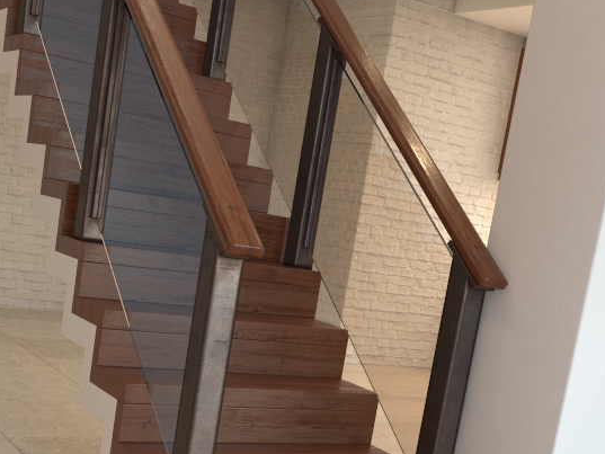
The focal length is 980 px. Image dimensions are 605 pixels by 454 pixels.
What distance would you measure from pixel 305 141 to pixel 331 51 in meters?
0.36

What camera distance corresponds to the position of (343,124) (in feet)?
12.7

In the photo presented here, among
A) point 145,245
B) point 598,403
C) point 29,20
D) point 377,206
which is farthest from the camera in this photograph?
point 29,20

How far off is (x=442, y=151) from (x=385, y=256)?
15.1ft

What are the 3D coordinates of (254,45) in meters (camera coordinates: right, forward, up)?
(-0.22, 4.54, 0.80)

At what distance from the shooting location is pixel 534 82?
3.13 meters

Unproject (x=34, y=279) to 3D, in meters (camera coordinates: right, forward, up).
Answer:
(-2.16, 7.93, -0.43)

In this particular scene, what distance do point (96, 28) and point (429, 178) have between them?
4.36 feet

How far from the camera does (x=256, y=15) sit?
4.56 meters

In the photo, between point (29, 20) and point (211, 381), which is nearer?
point (211, 381)

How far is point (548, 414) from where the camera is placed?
287cm

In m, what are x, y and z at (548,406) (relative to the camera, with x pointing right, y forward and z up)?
(0.73, 2.88, -0.53)

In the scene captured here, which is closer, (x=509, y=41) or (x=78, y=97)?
(x=78, y=97)

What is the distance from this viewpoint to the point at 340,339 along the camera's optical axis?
3.73 metres

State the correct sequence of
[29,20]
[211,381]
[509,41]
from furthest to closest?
[509,41], [29,20], [211,381]

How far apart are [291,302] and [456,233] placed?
37.1 inches

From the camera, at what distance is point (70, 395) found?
508 centimetres

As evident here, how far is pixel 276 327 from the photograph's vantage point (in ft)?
11.7

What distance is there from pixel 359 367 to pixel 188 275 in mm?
5010

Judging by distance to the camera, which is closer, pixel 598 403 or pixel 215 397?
pixel 215 397

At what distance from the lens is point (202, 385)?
2.64 meters

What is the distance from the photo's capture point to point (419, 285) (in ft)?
11.0

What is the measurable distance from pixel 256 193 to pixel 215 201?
5.50ft
